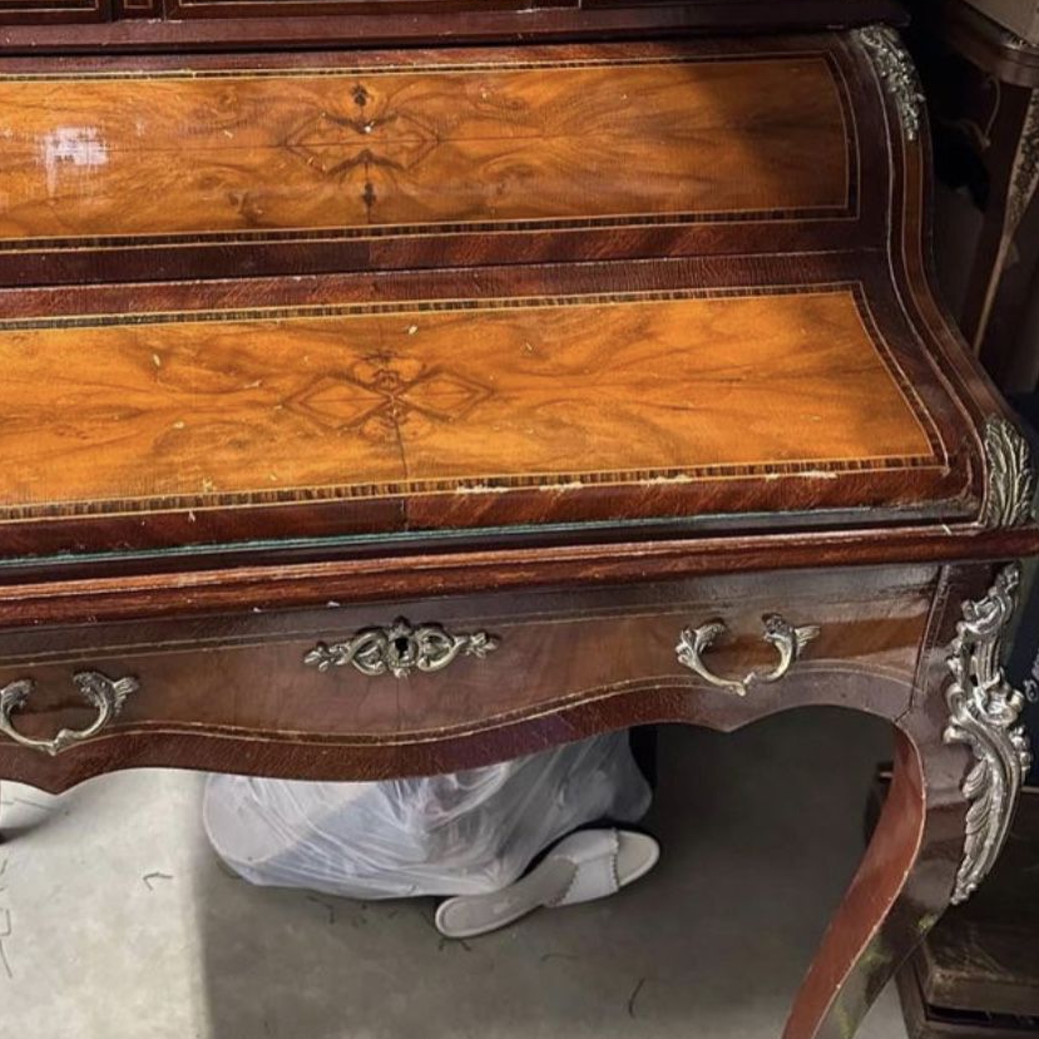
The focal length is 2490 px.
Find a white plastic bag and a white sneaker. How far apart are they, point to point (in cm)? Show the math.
White plastic bag: pixel (421, 822), depth ~ 225.9 cm
White sneaker: pixel (555, 881), depth ~ 232.4 cm
Difference across the image ~ 14.2 cm
Depth difference = 232.4 - 225.9 = 6.5 cm
Distance = sqrt(difference across the image**2 + depth difference**2) = sqrt(14.2**2 + 6.5**2) = 15.6 cm
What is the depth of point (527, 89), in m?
1.847
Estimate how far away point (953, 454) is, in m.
1.711
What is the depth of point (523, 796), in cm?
229.4
